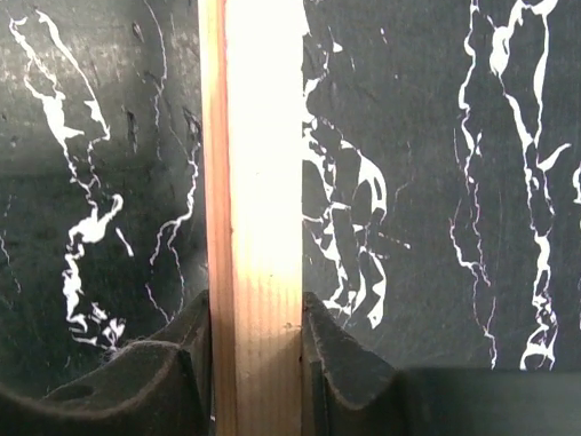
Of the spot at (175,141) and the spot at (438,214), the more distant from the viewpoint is the spot at (438,214).
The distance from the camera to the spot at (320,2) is 19.8 cm.
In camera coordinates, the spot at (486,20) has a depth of 23.0 cm.
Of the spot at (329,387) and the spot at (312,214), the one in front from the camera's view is the spot at (329,387).
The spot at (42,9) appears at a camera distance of 16.1 cm.
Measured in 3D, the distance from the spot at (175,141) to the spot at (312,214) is 6.4 cm.
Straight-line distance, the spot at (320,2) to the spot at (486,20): 8.4 cm.
